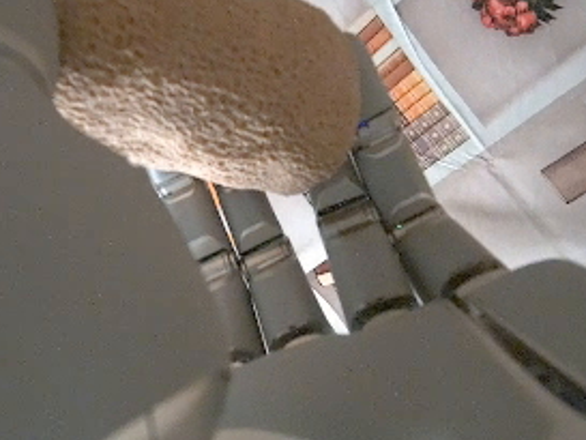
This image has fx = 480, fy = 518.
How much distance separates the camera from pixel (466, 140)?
Approximately 59.7 cm.

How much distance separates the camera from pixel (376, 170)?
Approximately 12.8 cm.

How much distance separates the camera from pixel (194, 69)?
Approximately 10.1 cm.

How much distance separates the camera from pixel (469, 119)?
Approximately 58.8 cm.

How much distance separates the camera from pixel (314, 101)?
Approximately 11.8 cm.

